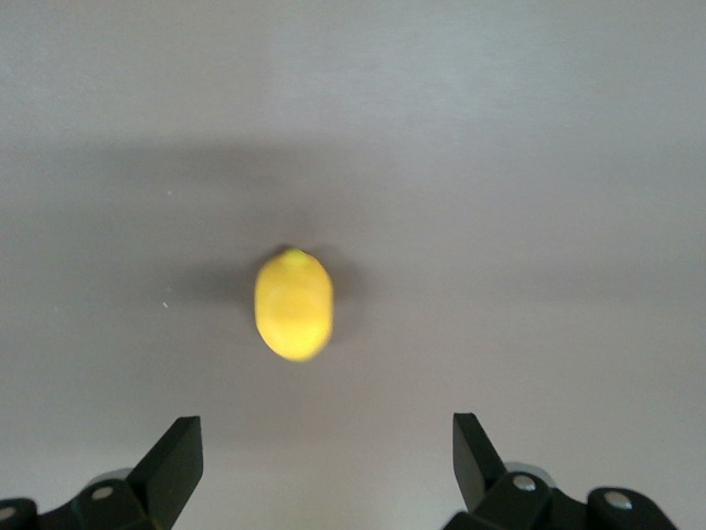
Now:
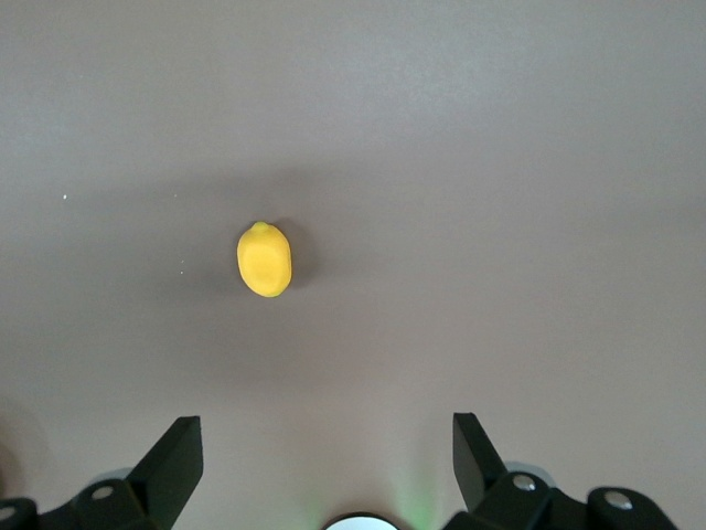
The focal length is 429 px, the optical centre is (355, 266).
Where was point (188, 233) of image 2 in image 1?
[180, 249]
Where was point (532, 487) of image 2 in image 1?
on the gripper
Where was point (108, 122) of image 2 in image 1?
[73, 64]
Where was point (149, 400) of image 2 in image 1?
[98, 467]
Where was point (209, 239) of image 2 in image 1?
[210, 260]
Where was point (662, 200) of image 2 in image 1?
out of view
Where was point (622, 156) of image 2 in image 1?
out of view
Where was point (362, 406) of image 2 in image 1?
[391, 501]
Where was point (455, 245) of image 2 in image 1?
[560, 309]
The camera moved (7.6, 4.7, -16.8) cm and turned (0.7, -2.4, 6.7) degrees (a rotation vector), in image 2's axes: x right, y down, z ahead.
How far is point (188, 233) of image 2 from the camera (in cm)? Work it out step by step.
Match in image 1: (180, 249)
Lens distortion: small
Corrected for the turn = (180, 249) rotated by (-0.7, 2.4, -6.7) degrees = (200, 274)
Parallax in y = 274 − 233 = 41 px
Pixels from centre = 274 − 266 = 8 px
Depth = (focal length × move down − pixels from centre × move ahead) / parallax = (429 × 4.7 − 8 × (-16.8)) / 41 = (2016.3 − (-134.4)) / 41 = 2150.7 / 41 = 52.5 cm
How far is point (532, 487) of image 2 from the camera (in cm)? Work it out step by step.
Match in image 1: it moves with the camera, so can't triangulate
Estimated depth ≈ 10.2 cm
